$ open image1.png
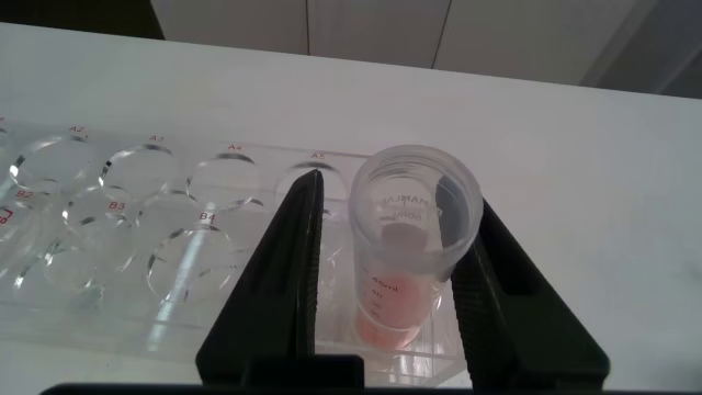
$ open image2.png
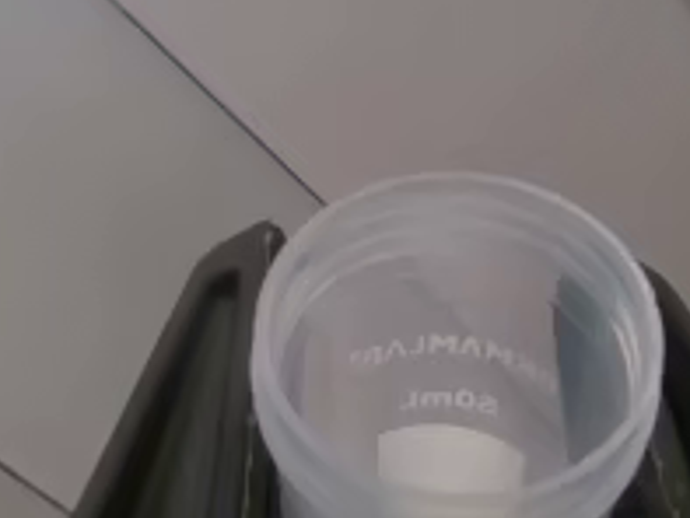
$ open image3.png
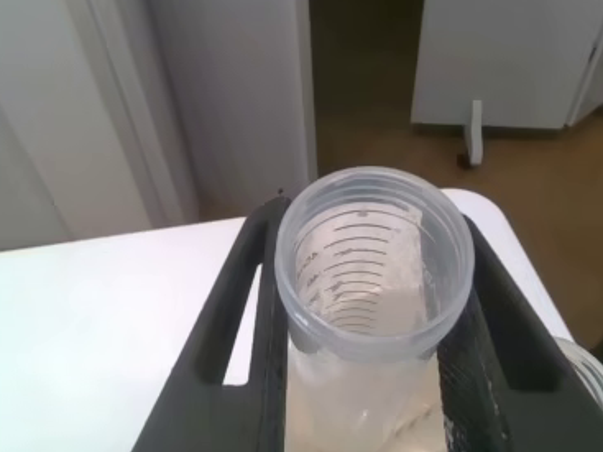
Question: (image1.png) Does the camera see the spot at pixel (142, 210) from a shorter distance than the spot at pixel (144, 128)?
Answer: yes

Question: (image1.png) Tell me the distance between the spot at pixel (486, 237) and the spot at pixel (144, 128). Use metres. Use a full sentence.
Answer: The distance of the spot at pixel (486, 237) from the spot at pixel (144, 128) is about 0.249 meters.

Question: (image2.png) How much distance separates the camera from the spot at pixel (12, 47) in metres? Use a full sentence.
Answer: Seen from the camera, the spot at pixel (12, 47) lies at a depth of 0.965 meters.

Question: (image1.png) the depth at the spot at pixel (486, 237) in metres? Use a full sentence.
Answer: From the lens, the spot at pixel (486, 237) is about 0.092 meters away.

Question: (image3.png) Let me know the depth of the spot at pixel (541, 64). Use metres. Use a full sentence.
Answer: The estimated depth of the spot at pixel (541, 64) from the camera is 1.232 meters.

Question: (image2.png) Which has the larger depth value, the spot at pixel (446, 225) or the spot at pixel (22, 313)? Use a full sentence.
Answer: Ranking the spot at pixel (446, 225) and the spot at pixel (22, 313) by depth, the farther comes out as the spot at pixel (22, 313).

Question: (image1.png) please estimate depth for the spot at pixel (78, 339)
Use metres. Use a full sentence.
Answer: Relative to the camera, the spot at pixel (78, 339) sits at a depth of 0.169 meters.

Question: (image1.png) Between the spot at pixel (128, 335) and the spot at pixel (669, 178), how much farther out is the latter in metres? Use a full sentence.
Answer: Taking the spot at pixel (128, 335) as the reference, the spot at pixel (669, 178) is farther away by 0.068 meters.

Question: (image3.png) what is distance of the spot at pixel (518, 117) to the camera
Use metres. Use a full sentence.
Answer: Relative to the camera, the spot at pixel (518, 117) sits at a depth of 1.345 meters.

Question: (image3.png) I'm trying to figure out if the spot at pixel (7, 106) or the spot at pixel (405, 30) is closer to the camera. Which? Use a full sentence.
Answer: Comparing how far the spot at pixel (7, 106) and the spot at pixel (405, 30) are from the camera, the nearer is the spot at pixel (7, 106).

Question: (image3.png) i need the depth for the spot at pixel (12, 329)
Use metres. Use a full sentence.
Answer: The scene depth at the spot at pixel (12, 329) is 0.263 meters.

